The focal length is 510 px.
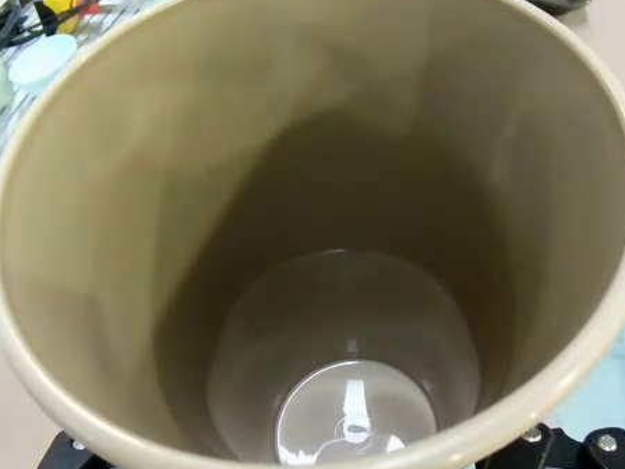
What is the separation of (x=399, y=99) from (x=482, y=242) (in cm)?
4.2

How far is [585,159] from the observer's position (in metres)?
0.080

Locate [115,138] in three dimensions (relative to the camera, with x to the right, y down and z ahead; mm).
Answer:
(-43, -20, 102)

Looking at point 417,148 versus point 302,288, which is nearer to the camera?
point 417,148

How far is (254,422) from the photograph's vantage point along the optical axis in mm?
156

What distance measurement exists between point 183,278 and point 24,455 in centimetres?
22.1

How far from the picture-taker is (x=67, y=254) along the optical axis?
91 millimetres

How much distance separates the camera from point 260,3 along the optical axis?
0.105 metres

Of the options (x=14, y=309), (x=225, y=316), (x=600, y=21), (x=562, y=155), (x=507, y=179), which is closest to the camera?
(x=14, y=309)

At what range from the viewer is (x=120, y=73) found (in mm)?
99

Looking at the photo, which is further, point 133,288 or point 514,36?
point 133,288

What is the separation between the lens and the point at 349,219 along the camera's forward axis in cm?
15.0

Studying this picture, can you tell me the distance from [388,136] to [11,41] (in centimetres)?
85.1

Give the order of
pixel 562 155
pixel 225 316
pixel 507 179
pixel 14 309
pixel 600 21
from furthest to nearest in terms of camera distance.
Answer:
pixel 600 21 → pixel 225 316 → pixel 507 179 → pixel 562 155 → pixel 14 309

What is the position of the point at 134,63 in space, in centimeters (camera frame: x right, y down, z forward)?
(-3.9, -3.7, 10.0)

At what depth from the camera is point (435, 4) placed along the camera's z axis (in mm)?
98

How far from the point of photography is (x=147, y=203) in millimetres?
115

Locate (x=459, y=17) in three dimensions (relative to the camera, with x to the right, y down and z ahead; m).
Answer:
(0.031, -0.046, 0.097)

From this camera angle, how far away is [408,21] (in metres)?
0.104

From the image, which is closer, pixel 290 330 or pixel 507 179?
pixel 507 179

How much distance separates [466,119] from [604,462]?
80mm

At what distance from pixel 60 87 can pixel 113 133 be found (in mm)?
17
